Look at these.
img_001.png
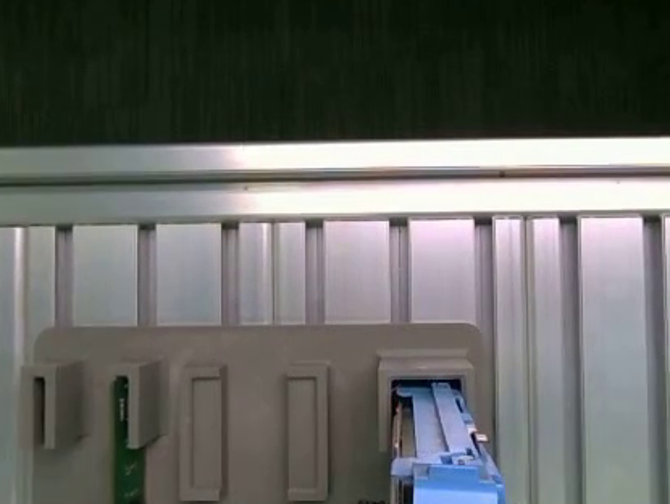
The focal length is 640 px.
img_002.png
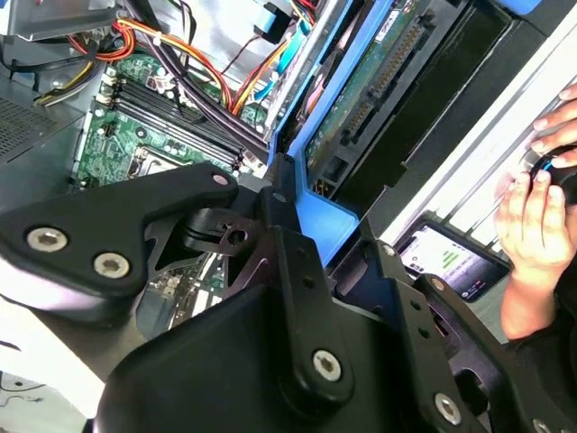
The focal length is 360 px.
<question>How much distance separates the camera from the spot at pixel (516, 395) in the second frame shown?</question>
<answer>3.3 inches</answer>
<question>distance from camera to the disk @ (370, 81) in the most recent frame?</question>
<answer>4.9 inches</answer>
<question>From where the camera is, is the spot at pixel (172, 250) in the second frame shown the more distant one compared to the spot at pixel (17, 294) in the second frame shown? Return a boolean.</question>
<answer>true</answer>
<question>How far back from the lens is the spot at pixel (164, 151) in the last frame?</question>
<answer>15.0 inches</answer>
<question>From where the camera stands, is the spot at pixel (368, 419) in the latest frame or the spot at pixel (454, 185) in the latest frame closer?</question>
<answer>the spot at pixel (368, 419) in the latest frame</answer>
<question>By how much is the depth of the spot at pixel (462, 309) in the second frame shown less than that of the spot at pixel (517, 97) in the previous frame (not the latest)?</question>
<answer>38.4 inches</answer>
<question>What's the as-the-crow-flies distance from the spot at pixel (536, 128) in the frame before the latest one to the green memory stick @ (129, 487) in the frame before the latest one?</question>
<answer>37.8 inches</answer>
